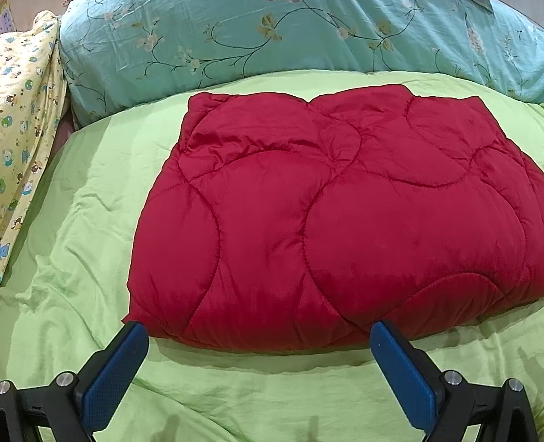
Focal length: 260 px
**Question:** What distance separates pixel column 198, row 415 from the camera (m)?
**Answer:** approx. 0.174 m

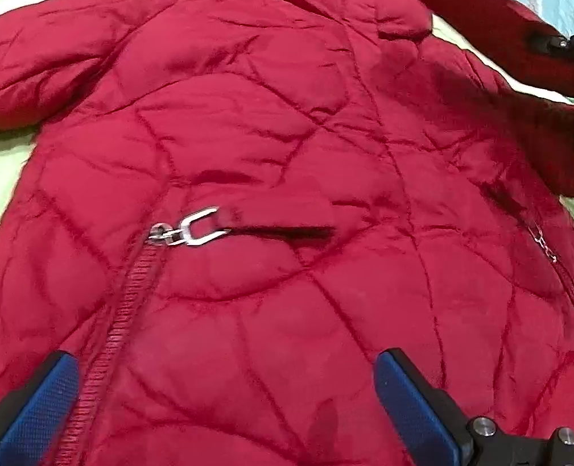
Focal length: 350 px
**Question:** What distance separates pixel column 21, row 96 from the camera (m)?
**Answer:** approx. 0.175 m

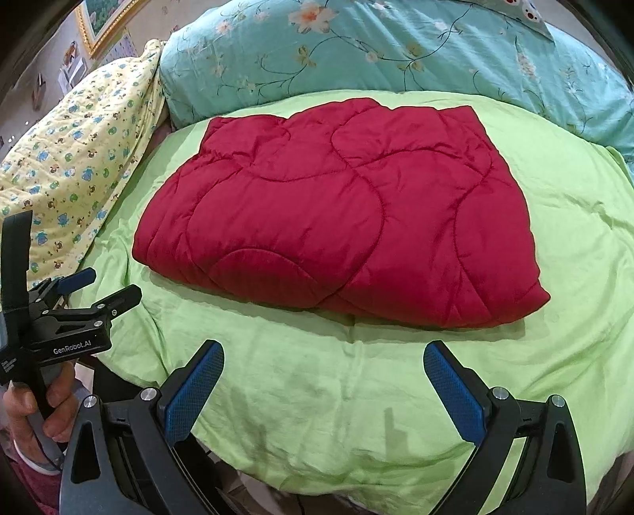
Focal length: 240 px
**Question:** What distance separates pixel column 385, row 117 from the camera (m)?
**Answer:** approx. 0.259 m

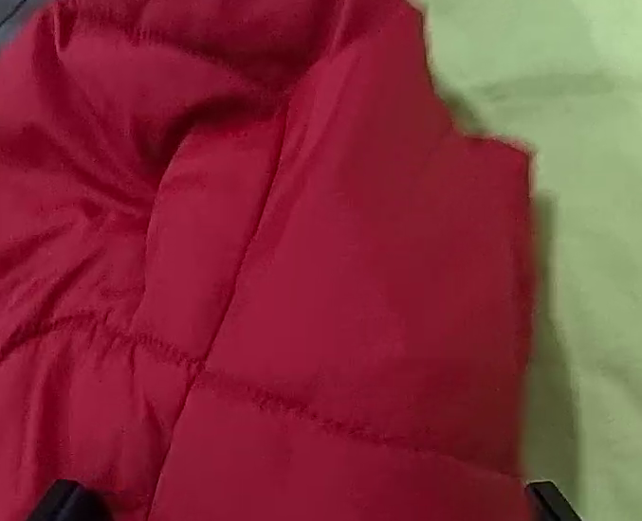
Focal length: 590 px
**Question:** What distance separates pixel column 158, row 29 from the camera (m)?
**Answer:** approx. 0.142 m

